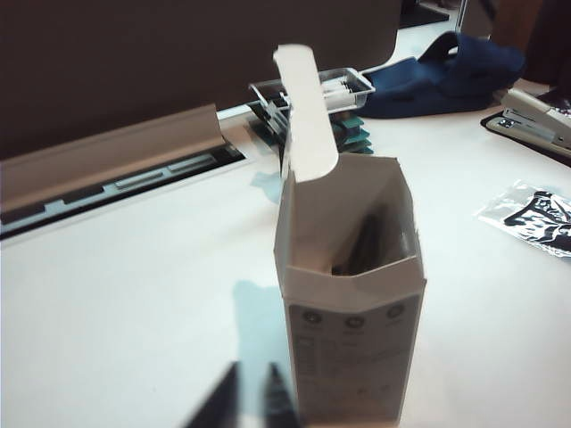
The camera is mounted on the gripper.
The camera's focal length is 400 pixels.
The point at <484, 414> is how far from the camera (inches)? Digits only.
12.9
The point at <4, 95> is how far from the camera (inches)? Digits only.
20.8
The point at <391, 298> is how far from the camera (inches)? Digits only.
8.4
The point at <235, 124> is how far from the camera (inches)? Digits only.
28.4
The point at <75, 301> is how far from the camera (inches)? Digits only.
16.8
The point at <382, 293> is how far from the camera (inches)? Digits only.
8.2
